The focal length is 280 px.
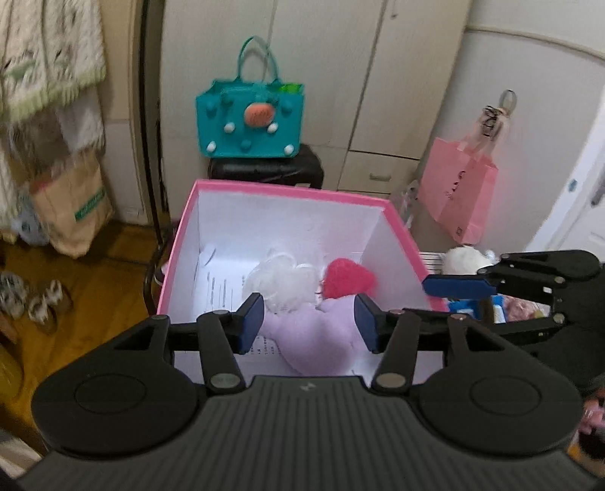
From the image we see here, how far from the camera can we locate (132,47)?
710mm

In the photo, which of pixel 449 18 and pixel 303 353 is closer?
pixel 303 353

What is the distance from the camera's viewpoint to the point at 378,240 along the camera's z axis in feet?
1.00

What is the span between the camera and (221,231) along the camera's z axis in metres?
0.29

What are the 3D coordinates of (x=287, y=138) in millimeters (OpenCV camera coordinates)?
(-53, -273, 777)

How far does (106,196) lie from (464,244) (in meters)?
1.34

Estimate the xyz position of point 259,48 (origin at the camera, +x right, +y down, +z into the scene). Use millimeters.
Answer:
(-143, -582, 740)

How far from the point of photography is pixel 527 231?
578mm

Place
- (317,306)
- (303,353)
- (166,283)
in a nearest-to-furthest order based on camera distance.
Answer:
1. (166,283)
2. (303,353)
3. (317,306)

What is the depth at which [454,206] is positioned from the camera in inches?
31.67

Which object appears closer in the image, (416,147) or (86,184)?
(86,184)

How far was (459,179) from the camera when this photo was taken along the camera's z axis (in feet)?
2.59

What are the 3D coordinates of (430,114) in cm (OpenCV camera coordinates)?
(50.0, -47.7, 98.4)

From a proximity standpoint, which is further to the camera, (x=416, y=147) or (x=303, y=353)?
(x=416, y=147)

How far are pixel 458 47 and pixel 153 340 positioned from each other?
47.73 inches

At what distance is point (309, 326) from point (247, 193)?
137mm

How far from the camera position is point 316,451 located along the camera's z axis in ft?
0.13

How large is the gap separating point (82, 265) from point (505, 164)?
5.437 ft

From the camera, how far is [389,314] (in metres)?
0.11

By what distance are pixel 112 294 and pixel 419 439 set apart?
1.20 metres

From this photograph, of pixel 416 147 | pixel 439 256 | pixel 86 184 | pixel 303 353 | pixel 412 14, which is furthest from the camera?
pixel 416 147

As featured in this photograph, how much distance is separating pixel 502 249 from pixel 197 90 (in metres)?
1.06

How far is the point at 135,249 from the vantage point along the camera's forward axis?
1104mm
